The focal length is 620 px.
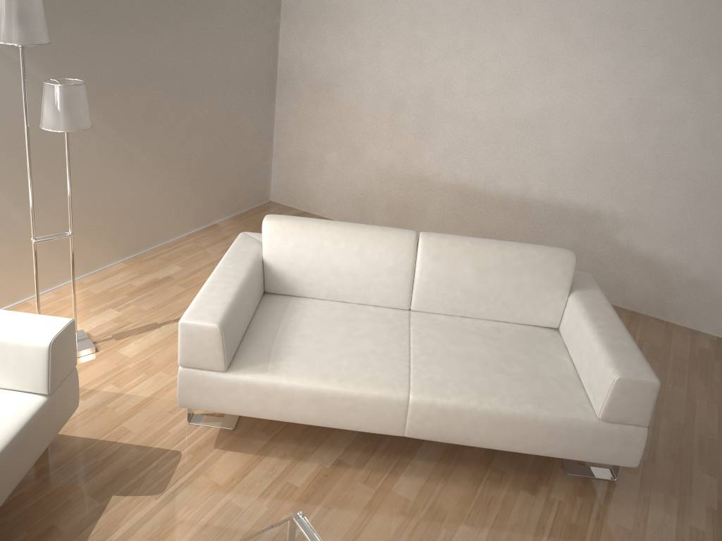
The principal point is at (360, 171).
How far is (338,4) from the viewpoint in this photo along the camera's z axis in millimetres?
4503

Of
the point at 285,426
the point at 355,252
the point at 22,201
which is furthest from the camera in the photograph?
the point at 22,201

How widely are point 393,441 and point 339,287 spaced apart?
69 cm

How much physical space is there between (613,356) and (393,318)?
0.93 meters

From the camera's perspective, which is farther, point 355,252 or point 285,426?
point 355,252

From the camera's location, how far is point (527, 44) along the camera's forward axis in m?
3.91

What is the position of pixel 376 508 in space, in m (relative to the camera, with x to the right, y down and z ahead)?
(0.06, 1.23, 2.25)

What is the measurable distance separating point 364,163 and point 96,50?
205cm

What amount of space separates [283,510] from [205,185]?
264 centimetres

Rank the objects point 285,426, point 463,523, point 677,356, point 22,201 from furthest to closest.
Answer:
point 677,356
point 22,201
point 285,426
point 463,523

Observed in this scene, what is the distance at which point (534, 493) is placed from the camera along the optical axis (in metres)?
2.40

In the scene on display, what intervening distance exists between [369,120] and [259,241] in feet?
5.97

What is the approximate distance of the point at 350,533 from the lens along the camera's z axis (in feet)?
7.03

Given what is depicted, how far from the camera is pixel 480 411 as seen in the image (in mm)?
2291

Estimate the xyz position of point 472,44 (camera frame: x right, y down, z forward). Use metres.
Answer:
(0.74, -0.84, 4.08)

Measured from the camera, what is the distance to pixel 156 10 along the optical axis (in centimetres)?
370

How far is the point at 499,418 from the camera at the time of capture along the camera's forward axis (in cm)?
229

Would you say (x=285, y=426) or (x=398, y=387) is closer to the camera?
(x=398, y=387)

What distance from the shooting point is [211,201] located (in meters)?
4.55

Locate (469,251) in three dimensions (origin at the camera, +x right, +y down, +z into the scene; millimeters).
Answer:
(500, 364, 2833)

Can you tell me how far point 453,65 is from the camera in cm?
417

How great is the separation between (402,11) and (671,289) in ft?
8.17

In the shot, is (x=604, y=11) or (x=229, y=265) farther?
(x=604, y=11)
